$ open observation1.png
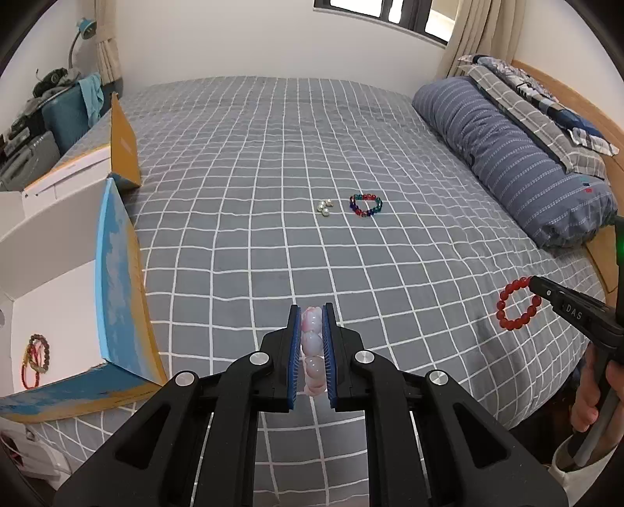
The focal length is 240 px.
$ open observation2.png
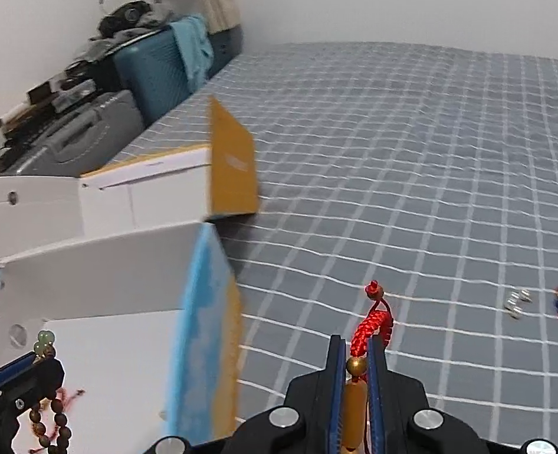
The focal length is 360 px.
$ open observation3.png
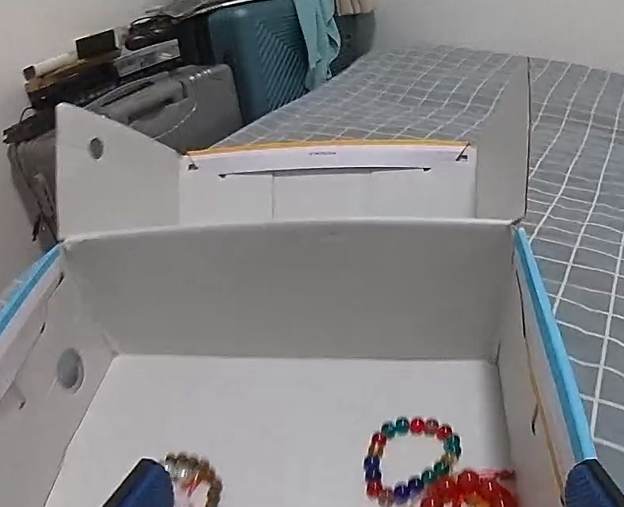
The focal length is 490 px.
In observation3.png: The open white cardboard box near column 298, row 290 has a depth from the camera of 13.4 inches.
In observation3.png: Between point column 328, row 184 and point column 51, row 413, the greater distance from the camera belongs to point column 328, row 184.
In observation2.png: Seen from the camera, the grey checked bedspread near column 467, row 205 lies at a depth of 18.3 inches.
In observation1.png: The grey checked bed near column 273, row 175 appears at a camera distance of 17.4 inches.
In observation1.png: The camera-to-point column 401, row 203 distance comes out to 17.1 inches.
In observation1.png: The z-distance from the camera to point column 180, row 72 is 30.5 inches.
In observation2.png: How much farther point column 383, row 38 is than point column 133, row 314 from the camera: 24.2 inches.
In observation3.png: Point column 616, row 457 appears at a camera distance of 9.8 inches.
